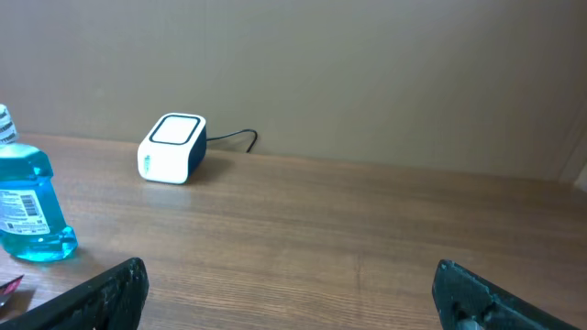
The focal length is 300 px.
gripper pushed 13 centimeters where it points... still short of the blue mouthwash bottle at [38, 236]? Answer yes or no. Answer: yes
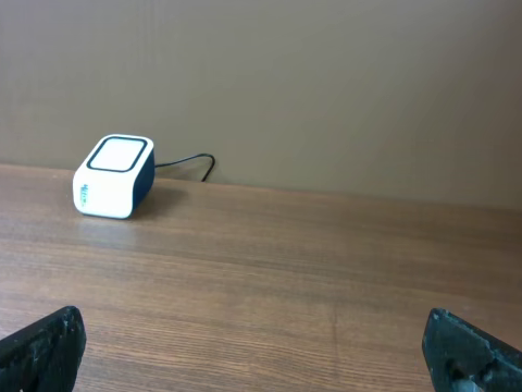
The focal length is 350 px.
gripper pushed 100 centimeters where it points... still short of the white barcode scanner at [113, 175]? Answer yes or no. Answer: no
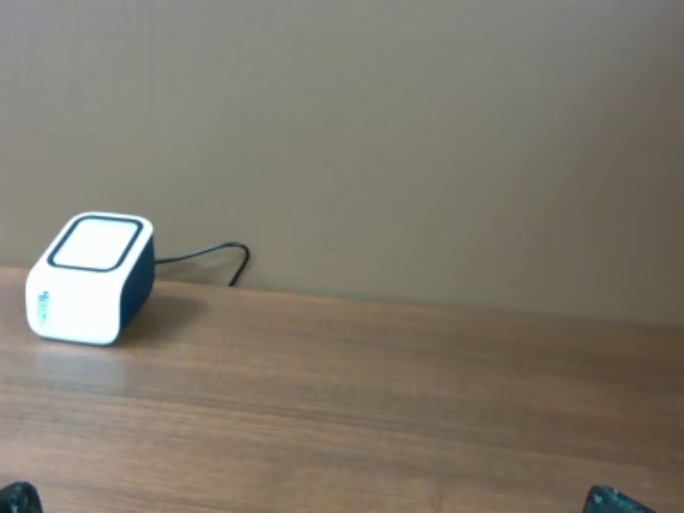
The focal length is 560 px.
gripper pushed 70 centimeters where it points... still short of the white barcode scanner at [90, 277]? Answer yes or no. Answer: no
